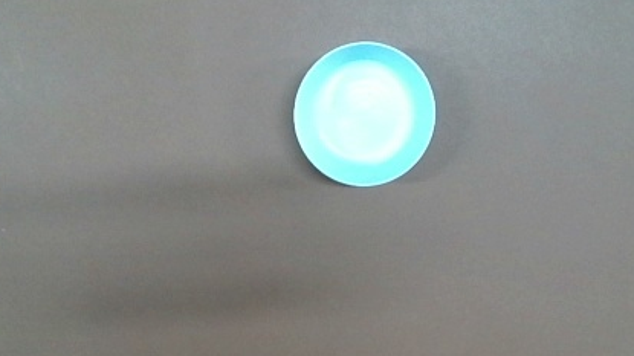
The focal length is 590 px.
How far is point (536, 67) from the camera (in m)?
0.529
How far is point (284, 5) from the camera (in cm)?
52.4
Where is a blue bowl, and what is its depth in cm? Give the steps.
Pixel: (364, 110)
Endpoints: (354, 42), (374, 184)
Size in the image = sqrt((374 - 354)**2 + (184 - 42)**2) = 143 px
True size ~ 12.6 cm
Distance from the camera = focal length * true size / size in the image = 590 * 12.6 / 143 = 52.0 cm
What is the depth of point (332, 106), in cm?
54.5
